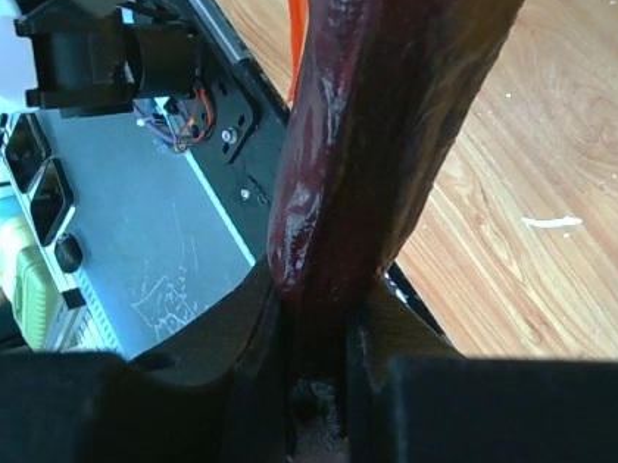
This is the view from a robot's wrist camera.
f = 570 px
Query: Check whether the distance from the camera to the spot at (x=521, y=397) is below 5.9 cm. Return JSON.
Result: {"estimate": true}
Query: quick check: the spot at (x=368, y=118) or the spot at (x=445, y=178) closer to cam? Return JSON.
Result: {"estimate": "spot at (x=368, y=118)"}
Query: How far back from the lens is the spot at (x=411, y=210)? (in cm) Return JSON.
Result: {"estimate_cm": 9.8}
Query: Along the viewing direction, how far away is the spot at (x=418, y=253)? (in cm) Return JSON.
Result: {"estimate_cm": 37.6}
Query: Work out how far the spot at (x=134, y=77) is from the spot at (x=521, y=397). (in cm) Return JSON.
Result: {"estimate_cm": 47.1}
Query: does the spot at (x=287, y=234) exceed 7 cm in distance from the camera
Return JSON.
Result: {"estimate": true}
